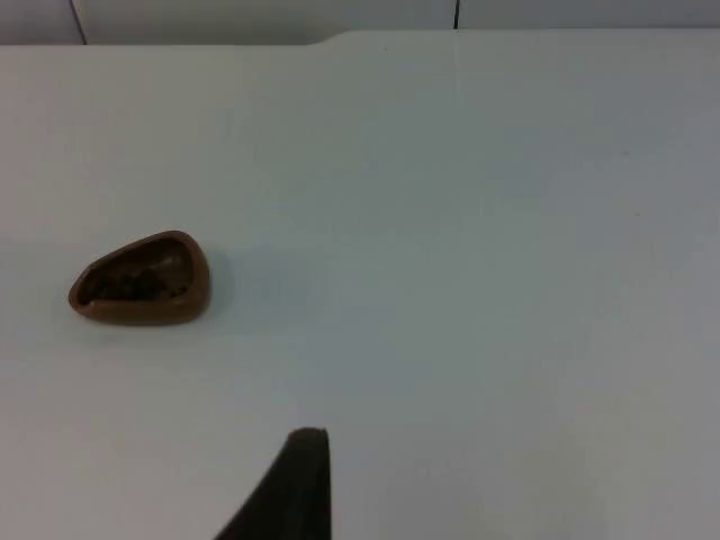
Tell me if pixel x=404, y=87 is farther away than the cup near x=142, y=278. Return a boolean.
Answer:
true
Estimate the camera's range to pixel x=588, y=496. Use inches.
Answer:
It's roughly 15.7in from the lens.
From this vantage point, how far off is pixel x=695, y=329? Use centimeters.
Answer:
Roughly 47.3cm from the viewpoint.
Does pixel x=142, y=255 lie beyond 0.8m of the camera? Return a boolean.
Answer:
false
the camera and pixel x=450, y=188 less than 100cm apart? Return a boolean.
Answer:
true
